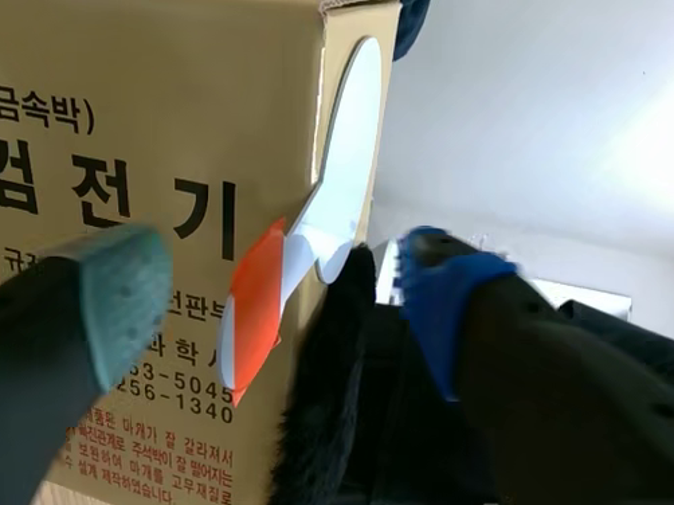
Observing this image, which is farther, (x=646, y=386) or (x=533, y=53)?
(x=533, y=53)

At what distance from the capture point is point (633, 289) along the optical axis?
2.25 m

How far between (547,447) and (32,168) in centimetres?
13.3

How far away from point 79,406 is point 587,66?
1.45m

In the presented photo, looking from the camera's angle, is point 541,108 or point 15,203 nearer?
point 15,203

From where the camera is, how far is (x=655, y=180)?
1.69 m

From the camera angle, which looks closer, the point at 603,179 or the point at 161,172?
the point at 161,172

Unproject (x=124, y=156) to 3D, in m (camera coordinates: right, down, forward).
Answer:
(-0.050, -0.023, 0.123)

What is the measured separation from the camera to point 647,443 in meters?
0.07

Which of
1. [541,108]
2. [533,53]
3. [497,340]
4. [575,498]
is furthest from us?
[541,108]

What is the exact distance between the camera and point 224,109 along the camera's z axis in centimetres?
11.0

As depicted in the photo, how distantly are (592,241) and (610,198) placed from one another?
1.445 feet

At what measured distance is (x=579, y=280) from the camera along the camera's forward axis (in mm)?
2313

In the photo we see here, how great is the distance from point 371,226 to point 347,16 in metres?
2.45

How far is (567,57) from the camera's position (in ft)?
4.17

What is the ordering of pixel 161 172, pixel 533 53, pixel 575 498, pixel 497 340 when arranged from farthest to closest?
pixel 533 53 > pixel 161 172 > pixel 497 340 > pixel 575 498

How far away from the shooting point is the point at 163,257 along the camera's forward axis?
125mm

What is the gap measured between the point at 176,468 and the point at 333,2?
144 mm

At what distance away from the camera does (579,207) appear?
79.35 inches

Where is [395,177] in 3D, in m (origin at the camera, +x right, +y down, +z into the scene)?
(0.242, -0.311, 2.178)

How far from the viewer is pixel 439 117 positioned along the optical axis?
5.495ft

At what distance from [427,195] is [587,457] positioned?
223.1 centimetres

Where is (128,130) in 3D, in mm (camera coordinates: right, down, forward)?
(-48, -28, 119)
